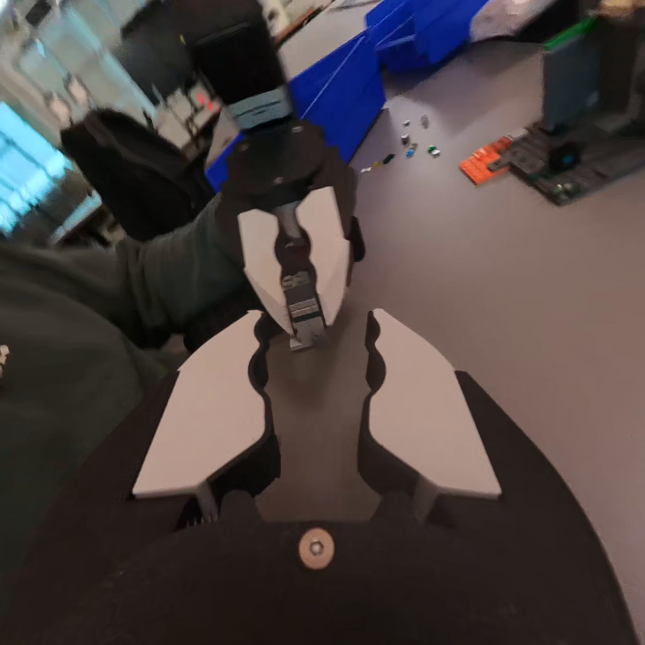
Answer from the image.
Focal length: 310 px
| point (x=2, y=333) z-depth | 24.3 cm |
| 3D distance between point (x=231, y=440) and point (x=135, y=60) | 638.6 cm |
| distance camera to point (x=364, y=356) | 25.8 cm |
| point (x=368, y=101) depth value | 51.4 cm |
